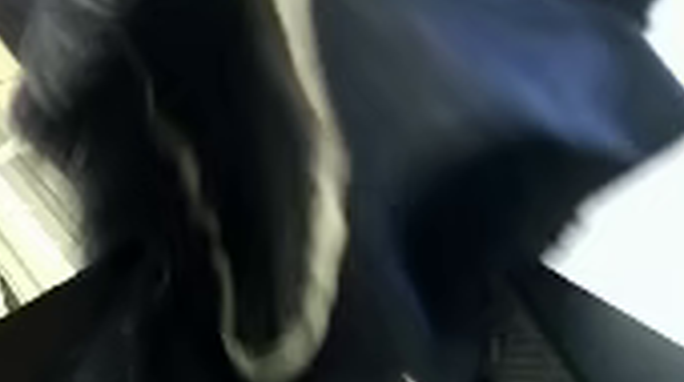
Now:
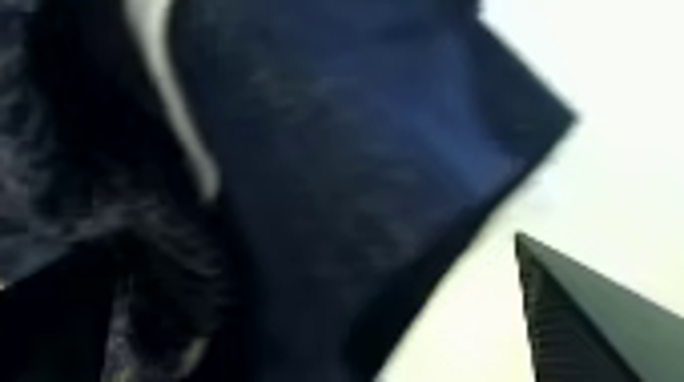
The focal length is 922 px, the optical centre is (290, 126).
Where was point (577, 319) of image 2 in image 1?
on the gripper
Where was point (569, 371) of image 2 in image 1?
on the gripper
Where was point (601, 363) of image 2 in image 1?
on the gripper
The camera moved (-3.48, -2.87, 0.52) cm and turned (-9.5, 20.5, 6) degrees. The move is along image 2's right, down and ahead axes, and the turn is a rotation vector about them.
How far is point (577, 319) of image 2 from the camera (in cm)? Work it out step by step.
Match in image 1: it moves with the camera, so can't triangulate
Depth by eye ≈ 16.2 cm
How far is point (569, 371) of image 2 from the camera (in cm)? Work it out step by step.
Match in image 1: it moves with the camera, so can't triangulate
Depth by eye ≈ 16.7 cm
